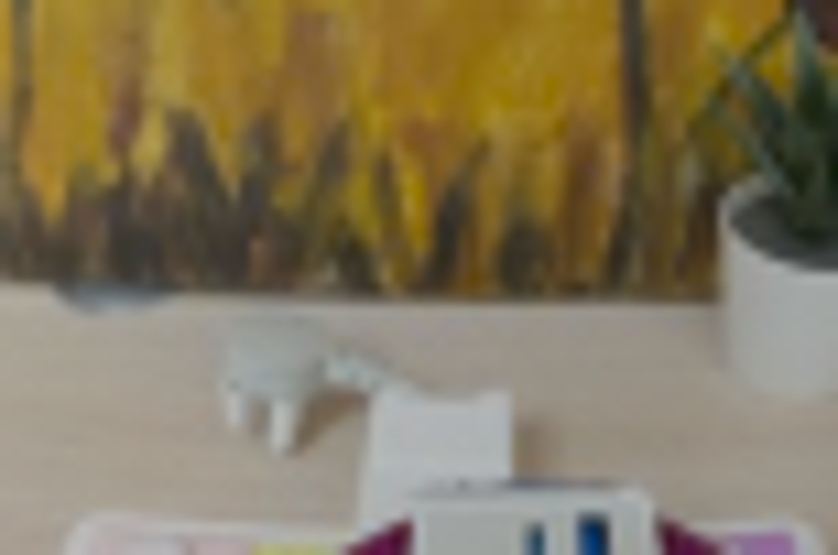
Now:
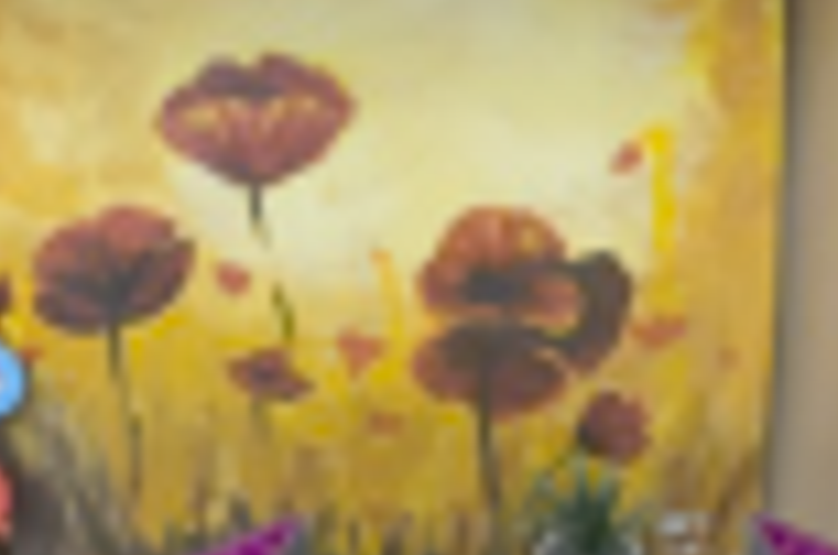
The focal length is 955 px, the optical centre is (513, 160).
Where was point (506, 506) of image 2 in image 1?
[661, 129]
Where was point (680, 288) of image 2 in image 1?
out of view
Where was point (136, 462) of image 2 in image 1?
[23, 57]
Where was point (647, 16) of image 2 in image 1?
out of view
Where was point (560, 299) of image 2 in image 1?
out of view
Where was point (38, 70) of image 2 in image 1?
out of view
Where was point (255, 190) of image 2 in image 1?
out of view
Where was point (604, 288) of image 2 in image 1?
out of view
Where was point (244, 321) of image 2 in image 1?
out of view
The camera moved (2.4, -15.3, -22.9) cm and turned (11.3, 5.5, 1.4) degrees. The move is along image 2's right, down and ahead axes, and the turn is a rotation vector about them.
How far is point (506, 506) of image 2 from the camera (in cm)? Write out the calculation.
In image 1: (661, 129)
Lens distortion: too large to triangulate
Estimated depth ≈ 53.9 cm
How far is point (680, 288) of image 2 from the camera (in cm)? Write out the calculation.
In image 1: out of view, so can't triangulate
Estimated depth ≈ 53.0 cm
